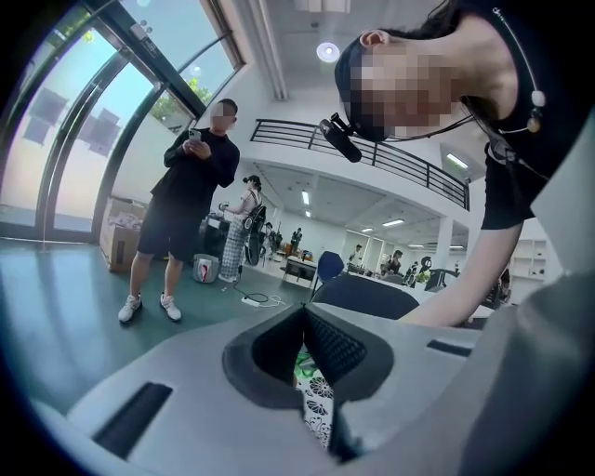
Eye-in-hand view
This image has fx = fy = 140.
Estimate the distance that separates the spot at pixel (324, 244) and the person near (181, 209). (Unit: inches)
roughly 185.6 inches
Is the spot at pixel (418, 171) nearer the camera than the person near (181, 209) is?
no
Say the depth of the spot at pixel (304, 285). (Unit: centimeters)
roughly 268.5 centimeters
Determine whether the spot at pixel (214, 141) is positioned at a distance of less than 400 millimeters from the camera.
no
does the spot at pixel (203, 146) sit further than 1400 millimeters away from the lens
no
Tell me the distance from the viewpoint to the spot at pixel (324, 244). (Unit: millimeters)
roughly 5095 millimeters
